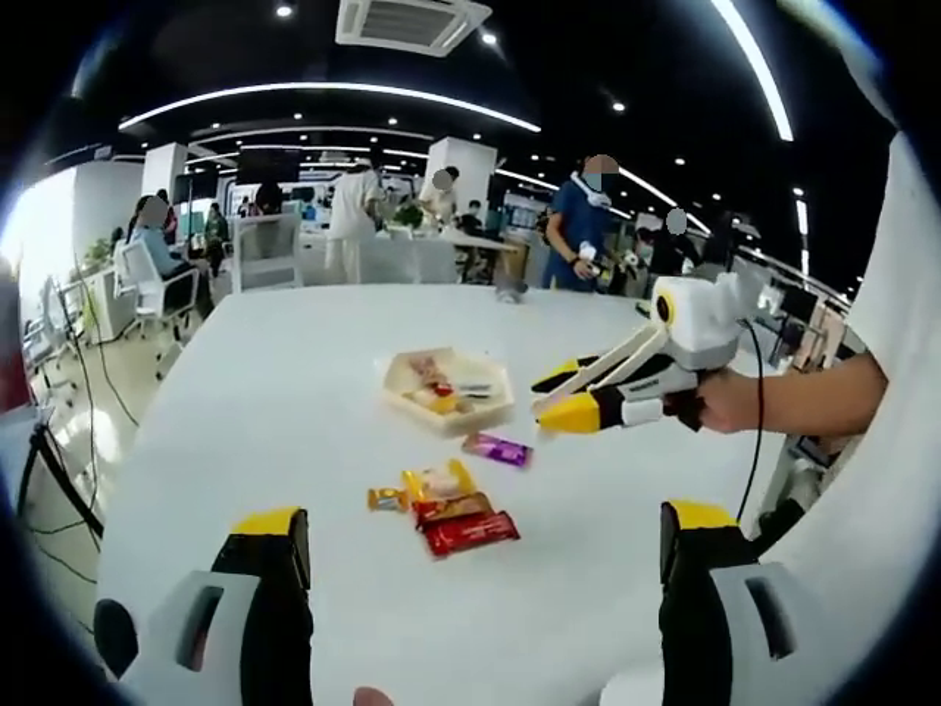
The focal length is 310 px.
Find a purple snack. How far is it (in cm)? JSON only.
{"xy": [481, 444], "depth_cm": 39.4}
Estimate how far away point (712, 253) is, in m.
1.73
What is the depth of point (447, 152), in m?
4.70
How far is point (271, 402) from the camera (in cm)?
39.8
